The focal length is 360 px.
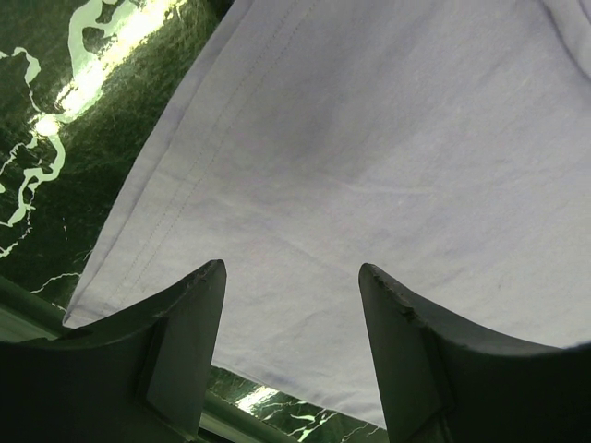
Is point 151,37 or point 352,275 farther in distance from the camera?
point 352,275

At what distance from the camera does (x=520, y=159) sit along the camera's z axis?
0.190 m

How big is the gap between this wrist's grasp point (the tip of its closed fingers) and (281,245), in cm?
5.6

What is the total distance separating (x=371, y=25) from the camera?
0.152m

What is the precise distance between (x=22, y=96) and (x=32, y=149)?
0.90 inches

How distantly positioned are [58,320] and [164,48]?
0.540 ft

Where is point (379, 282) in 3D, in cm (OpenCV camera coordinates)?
(2.7, 1.9, 11.9)

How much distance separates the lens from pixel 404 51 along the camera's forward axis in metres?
0.157

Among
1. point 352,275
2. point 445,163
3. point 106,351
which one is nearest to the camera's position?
point 106,351

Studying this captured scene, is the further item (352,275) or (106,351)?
(352,275)

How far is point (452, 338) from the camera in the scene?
73 mm

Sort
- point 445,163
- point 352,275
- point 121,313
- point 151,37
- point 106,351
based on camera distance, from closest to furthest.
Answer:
point 106,351
point 121,313
point 151,37
point 445,163
point 352,275

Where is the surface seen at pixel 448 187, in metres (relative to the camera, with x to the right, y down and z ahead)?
(0.082, -0.020, 0.195)

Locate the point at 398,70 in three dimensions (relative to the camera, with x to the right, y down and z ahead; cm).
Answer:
(4.5, -6.9, 15.9)

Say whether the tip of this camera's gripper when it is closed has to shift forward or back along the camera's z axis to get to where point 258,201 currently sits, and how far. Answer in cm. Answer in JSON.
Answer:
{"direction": "forward", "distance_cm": 3.9}

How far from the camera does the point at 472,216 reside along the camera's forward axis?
20.7 centimetres

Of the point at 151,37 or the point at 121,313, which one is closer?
the point at 121,313

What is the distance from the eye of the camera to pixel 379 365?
0.396 ft

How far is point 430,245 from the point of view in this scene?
21.9 cm

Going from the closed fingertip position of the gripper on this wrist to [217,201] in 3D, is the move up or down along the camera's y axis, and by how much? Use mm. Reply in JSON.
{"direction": "up", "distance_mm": 31}

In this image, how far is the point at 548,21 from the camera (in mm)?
156

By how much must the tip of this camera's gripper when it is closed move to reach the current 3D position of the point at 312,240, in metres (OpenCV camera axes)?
(0.011, -0.010, 0.056)

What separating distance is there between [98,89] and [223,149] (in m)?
0.057

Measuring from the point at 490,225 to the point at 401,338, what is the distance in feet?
0.492

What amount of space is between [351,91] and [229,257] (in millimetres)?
108

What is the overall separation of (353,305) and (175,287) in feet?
0.488

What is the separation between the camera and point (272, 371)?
0.256 metres
